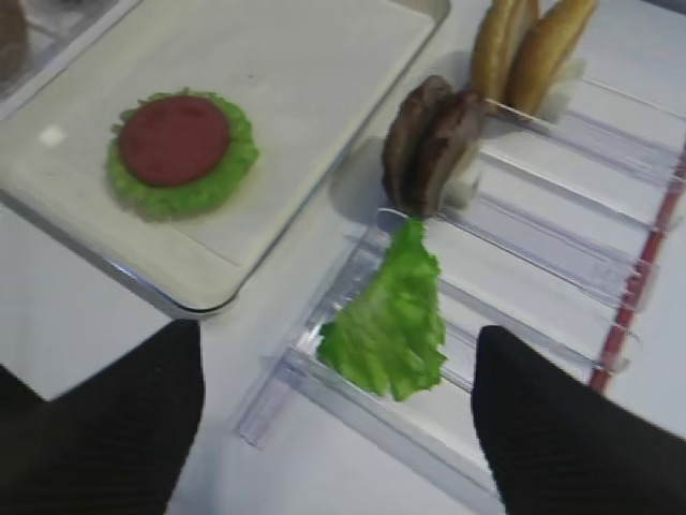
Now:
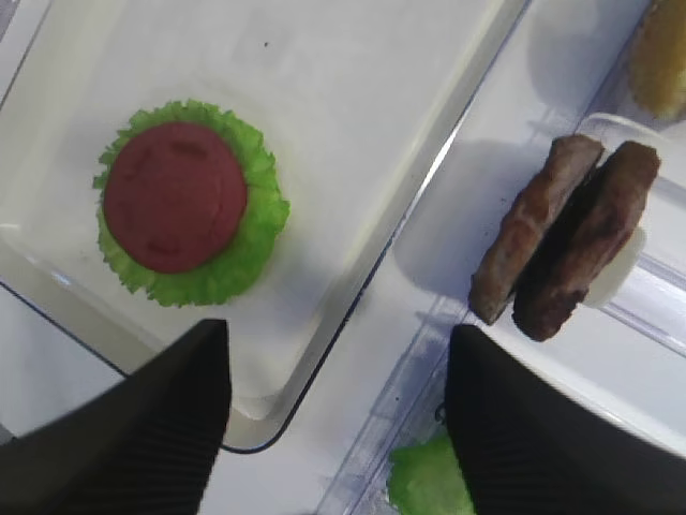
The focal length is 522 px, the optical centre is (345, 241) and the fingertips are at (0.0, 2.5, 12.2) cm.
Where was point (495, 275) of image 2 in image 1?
[398, 126]
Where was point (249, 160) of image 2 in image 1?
[233, 124]
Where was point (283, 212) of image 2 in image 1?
[254, 155]
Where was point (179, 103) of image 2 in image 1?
[189, 89]
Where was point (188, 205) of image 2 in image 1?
[184, 143]
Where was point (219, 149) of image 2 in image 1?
[214, 112]
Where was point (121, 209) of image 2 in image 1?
[132, 143]
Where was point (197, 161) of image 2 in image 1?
[197, 118]
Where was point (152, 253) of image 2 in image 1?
[150, 171]
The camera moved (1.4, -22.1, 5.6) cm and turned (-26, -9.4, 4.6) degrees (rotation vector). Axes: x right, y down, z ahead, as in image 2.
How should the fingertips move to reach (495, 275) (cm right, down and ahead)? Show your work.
In image 1: (398, 126)
Lens distortion: small
With the camera's turn undone = (398, 126) rotated by (26, 9.4, -4.6) degrees = (490, -194)
Parallax in y = -194 - 275 = -469 px
Pixels from centre = -194 - 241 = -435 px
Depth = (focal length * move down - pixels from centre * move ahead) / parallax = (522 * (-22.1) - (-435) * 5.6) / (-469) = (-11536.2 - (-2436)) / (-469) = -9100.2 / (-469) = 19.4 cm
Right of the camera = (x - centre x) * depth / focal length = (495 - 345) * 19.4 / 522 = 5.6 cm
Down from the camera = (y - centre y) * depth / focal length = (275 - 241) * 19.4 / 522 = 1.3 cm
From the fingertips = (right, down, depth) - fingertips = (5.6, 1.3, 19.4) - (0.0, 2.5, 12.2) = (5.6, -1.2, 7.2) cm
Between the fingers? no
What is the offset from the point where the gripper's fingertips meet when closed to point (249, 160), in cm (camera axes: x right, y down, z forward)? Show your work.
In image 1: (233, 124)
Lens distortion: small
With the camera's turn undone = (233, 124) rotated by (26, 9.4, -4.6) degrees = (284, -159)
Parallax in y = -159 - 160 = -319 px
Pixels from centre = -159 - 241 = -400 px
Depth = (focal length * move down - pixels from centre * move ahead) / parallax = (522 * (-22.1) - (-400) * 5.6) / (-319) = (-11536.2 - (-2240)) / (-319) = -9296.2 / (-319) = 29.1 cm
Right of the camera = (x - centre x) * depth / focal length = (249 - 345) * 29.1 / 522 = -5.4 cm
Down from the camera = (y - centre y) * depth / focal length = (160 - 241) * 29.1 / 522 = -4.5 cm
From the fingertips = (right, down, depth) - fingertips = (-5.4, -4.5, 29.1) - (0.0, 2.5, 12.2) = (-5.4, -7.0, 16.9) cm
Between the fingers? no
